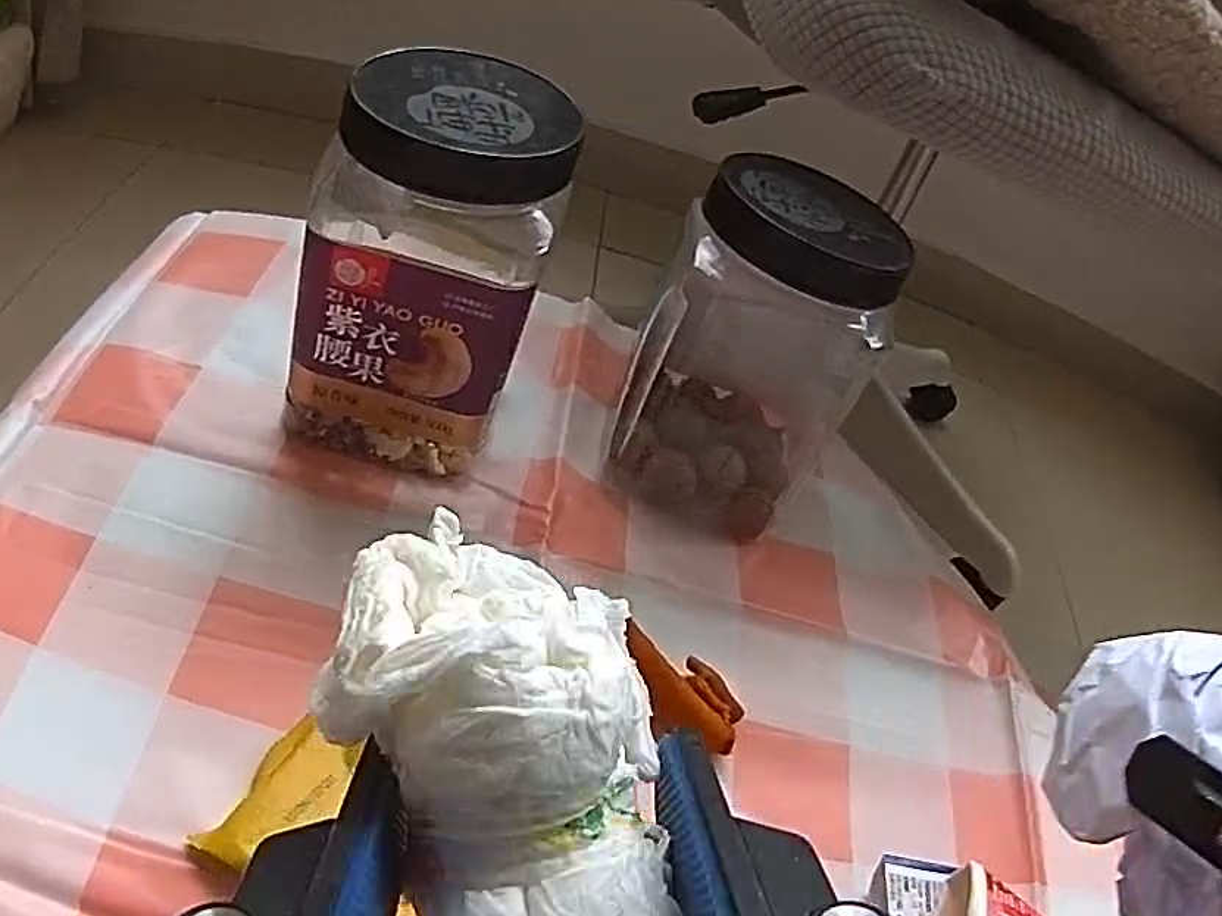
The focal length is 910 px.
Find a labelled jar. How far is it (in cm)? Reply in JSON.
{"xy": [430, 271], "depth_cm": 32.5}
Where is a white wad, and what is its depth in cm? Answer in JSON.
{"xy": [511, 741], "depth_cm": 9.8}
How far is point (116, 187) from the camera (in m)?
0.962
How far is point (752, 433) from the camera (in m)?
0.397
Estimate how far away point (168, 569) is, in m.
0.345
